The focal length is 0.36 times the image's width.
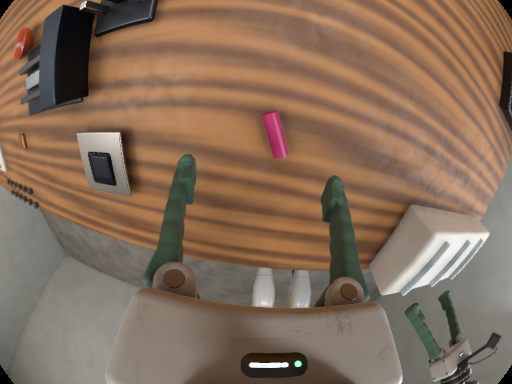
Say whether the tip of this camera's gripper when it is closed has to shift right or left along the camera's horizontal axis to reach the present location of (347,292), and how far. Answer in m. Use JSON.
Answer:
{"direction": "right", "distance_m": 0.036}

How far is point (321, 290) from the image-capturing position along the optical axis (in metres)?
2.152

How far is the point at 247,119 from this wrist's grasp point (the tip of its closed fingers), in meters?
0.140

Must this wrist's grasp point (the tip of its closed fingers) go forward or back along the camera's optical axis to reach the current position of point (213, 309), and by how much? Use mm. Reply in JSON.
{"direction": "back", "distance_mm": 127}

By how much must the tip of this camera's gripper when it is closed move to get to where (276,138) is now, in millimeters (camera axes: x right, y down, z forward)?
(24, -65, 86)

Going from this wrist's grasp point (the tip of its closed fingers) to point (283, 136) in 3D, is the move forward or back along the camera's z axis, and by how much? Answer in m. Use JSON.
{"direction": "forward", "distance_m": 0.090}

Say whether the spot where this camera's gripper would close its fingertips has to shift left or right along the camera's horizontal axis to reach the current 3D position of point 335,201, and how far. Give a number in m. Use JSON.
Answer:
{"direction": "right", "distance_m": 0.059}

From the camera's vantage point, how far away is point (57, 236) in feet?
6.452

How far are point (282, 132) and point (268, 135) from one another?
0.021 m

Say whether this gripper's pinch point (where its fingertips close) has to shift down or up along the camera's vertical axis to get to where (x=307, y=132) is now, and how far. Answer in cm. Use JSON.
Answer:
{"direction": "up", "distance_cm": 8.2}

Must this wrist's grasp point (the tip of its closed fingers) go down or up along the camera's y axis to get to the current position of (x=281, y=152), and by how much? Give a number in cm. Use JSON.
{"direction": "up", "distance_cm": 4.6}

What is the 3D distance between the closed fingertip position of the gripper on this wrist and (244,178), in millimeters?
155

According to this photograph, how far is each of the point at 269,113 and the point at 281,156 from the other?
68mm

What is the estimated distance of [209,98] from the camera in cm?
25.5

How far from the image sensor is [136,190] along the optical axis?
0.348 metres

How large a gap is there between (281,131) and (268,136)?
0.82 inches

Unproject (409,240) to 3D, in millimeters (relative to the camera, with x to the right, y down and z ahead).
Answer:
(364, 115, 326)

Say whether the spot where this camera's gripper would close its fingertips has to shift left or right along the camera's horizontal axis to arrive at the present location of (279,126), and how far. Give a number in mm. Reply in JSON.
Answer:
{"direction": "right", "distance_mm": 28}

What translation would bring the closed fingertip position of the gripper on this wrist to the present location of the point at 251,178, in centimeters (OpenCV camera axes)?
(-1.3, -1.1, 15.2)

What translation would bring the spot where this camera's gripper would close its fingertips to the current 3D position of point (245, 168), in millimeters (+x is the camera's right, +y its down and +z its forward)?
(-23, -27, 142)
